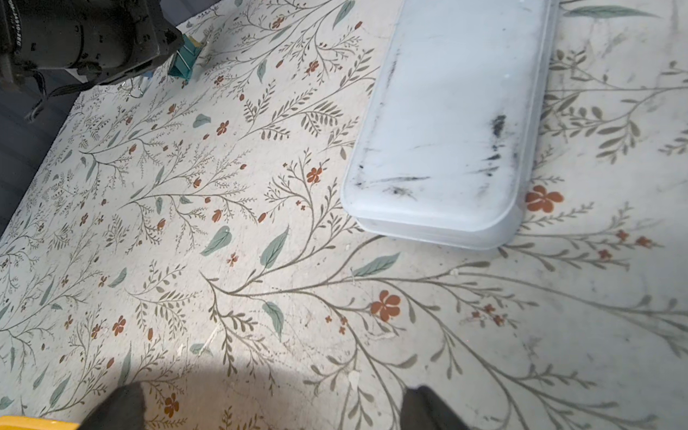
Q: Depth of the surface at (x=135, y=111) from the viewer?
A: Approximately 48.2 centimetres.
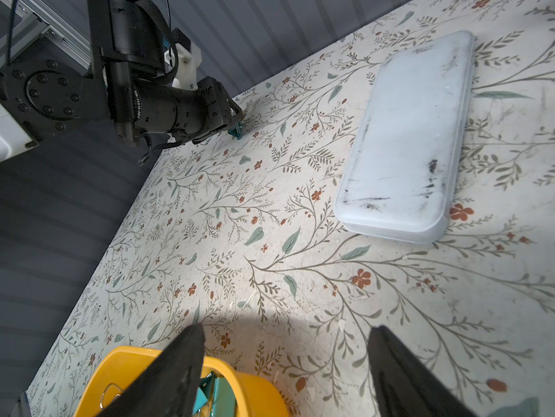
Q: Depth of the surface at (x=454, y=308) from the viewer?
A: Approximately 15.2 centimetres.
